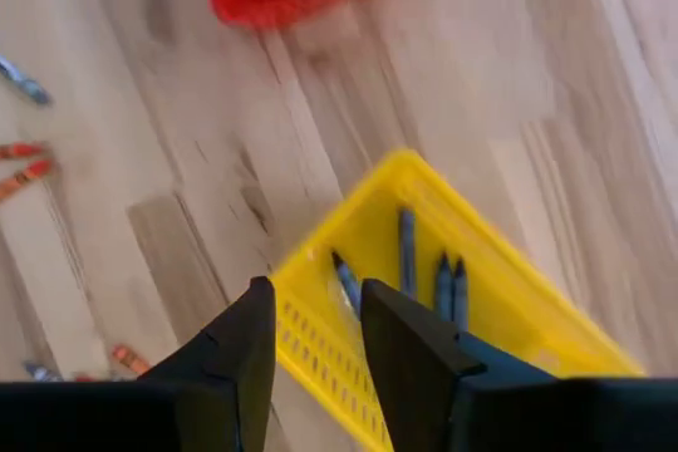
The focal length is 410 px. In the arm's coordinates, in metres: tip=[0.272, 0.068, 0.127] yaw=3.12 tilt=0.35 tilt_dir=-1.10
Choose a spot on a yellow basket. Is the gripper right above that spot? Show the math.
Yellow basket: pixel (526, 320)
Where the gripper would land: (342, 247)
Error right in the picture ≈ 0.105 m
Error up in the picture ≈ -0.042 m
Picture right, in the arm's axes = (cos(yaw), sin(yaw)) = (cos(3.12), sin(3.12)) = (-1.000, 0.022)
Picture up, in the arm's axes = (-sin(yaw), cos(yaw)) = (-0.022, -1.000)
Move = error right × picture right + error up × picture up = 0.105 × (-1.000, 0.022) + (-0.042) × (-0.022, -1.000) = (-0.104, 0.044) m
Goal = tip + move = (0.272, 0.068) + (-0.104, 0.044) = (0.168, 0.112) m
Length of the move = √((-0.104)² + 0.044²) = 0.113 m
Lined up (within 0.02 m)? 0.113 ≥ 0.02, so no
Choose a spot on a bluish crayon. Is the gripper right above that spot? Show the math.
Bluish crayon: pixel (345, 275)
Where the gripper would land: (342, 247)
Error right in the picture ≈ 0.001 m
Error up in the picture ≈ -0.017 m
Picture right, in the arm's axes = (cos(yaw), sin(yaw)) = (cos(3.12), sin(3.12)) = (-1.000, 0.022)
Picture up, in the arm's axes = (-sin(yaw), cos(yaw)) = (-0.022, -1.000)
Move = error right × picture right + error up × picture up = 0.001 × (-1.000, 0.022) + (-0.017) × (-0.022, -1.000) = (-0.001, 0.017) m
Goal = tip + move = (0.272, 0.068) + (-0.001, 0.017) = (0.271, 0.085) m
Length of the move = √((-0.001)² + 0.017²) = 0.017 m
Lined up (within 0.02 m)? 0.017 < 0.02, so yes
